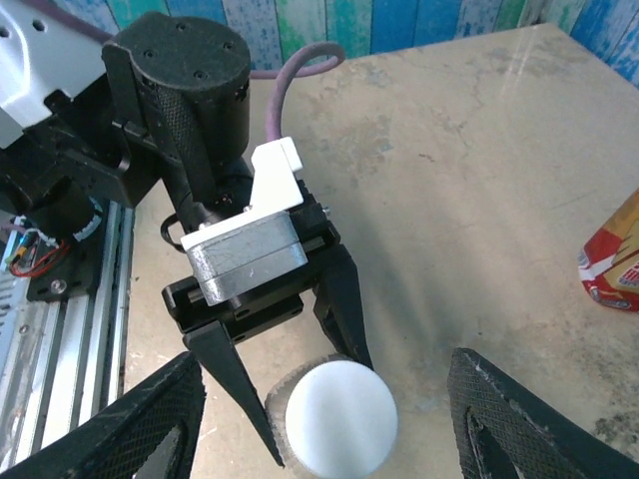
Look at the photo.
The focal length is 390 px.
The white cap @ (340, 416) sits 13.3 centimeters from the camera.
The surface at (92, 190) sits 25.5 centimeters from the camera.
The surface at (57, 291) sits 40.4 centimeters from the camera.
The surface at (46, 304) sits 40.4 centimeters from the camera.
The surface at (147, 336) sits 37.7 centimeters from the camera.
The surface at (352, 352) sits 21.1 centimeters from the camera.
